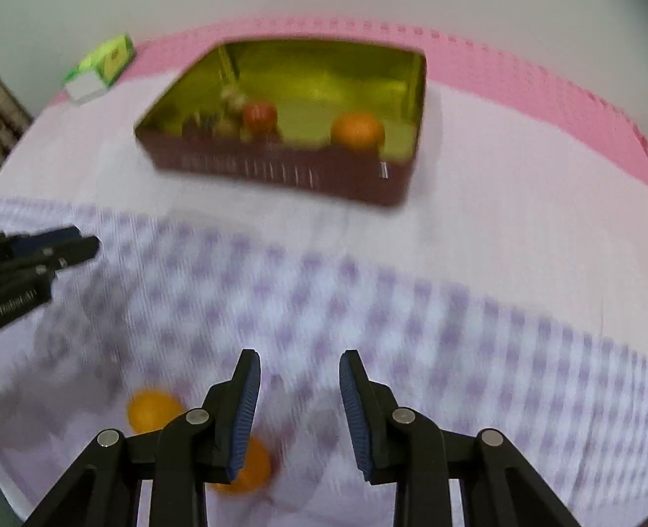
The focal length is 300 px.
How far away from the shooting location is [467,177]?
0.229 metres

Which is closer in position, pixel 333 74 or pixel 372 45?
pixel 372 45

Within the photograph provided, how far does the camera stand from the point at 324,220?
0.715ft

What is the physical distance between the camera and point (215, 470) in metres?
0.059

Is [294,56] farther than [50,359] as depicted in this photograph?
Yes

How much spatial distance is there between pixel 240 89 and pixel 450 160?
23.9 centimetres

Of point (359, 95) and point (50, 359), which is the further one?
point (359, 95)

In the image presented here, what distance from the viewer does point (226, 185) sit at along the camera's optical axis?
23.7 centimetres

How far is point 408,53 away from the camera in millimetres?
238

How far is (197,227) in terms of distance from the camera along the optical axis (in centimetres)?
22.2

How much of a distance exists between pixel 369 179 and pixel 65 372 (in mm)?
288

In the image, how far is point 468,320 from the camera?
0.597 ft

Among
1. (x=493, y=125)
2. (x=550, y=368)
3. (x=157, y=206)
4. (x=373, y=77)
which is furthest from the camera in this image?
(x=373, y=77)

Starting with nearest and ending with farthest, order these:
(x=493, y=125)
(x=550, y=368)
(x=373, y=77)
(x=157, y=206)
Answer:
(x=550, y=368), (x=157, y=206), (x=493, y=125), (x=373, y=77)

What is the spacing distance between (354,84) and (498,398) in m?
0.319

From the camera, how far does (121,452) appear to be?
0.054 meters

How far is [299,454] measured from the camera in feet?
0.506

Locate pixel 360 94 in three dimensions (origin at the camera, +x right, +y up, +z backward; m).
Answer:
(0.041, 0.176, -0.279)

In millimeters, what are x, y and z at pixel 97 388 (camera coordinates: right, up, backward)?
(-174, -94, -171)

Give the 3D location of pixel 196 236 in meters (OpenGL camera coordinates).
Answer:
(-0.098, 0.022, -0.219)

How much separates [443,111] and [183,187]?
0.262m

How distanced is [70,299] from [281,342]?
0.205m
